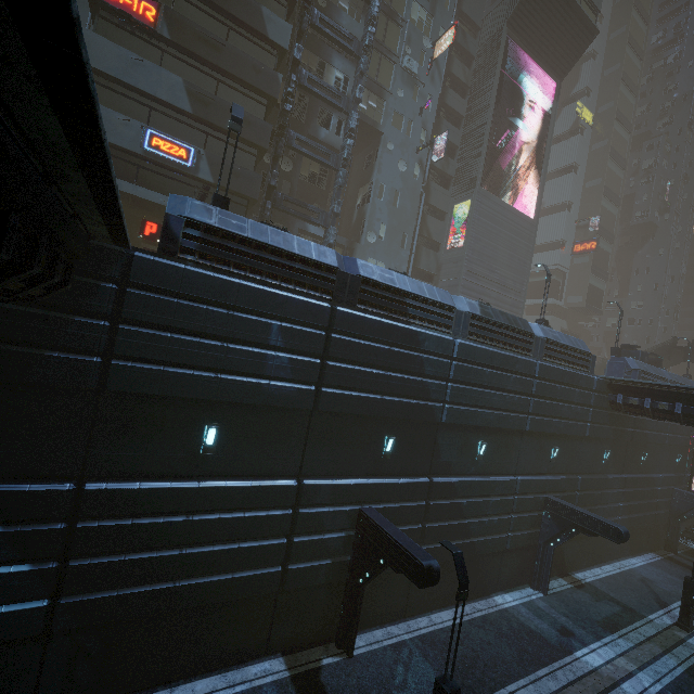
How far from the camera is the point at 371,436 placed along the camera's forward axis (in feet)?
43.1

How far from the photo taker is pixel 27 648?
27.7 feet

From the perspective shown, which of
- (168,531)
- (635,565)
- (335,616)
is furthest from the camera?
(635,565)

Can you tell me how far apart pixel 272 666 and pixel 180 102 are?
24.3m

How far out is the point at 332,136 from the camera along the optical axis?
25.0 meters

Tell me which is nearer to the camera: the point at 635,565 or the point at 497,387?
the point at 497,387

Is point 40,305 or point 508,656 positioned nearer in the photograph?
point 40,305

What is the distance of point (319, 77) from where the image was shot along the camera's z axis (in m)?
24.4

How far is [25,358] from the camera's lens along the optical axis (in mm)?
7945

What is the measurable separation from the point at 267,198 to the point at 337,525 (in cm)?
1840

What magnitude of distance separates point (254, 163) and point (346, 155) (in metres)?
6.67

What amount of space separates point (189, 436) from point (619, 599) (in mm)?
24390

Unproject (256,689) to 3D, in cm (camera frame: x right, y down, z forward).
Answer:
(-272, 1026, 1041)

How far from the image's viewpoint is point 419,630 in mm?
14008

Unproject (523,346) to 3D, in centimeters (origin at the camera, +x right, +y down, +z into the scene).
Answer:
(902, -3, 1777)

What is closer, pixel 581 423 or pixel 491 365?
pixel 491 365

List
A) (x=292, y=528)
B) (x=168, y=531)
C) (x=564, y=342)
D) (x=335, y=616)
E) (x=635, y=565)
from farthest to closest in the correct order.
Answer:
1. (x=635, y=565)
2. (x=564, y=342)
3. (x=335, y=616)
4. (x=292, y=528)
5. (x=168, y=531)

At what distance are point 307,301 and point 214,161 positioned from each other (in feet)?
41.1

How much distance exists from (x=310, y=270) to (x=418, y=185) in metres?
21.8

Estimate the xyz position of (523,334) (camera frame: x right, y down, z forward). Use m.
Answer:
(9.13, -0.65, 17.98)

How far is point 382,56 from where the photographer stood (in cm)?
2686

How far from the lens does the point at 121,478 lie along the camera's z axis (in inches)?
368

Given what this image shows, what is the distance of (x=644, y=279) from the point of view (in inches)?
2343
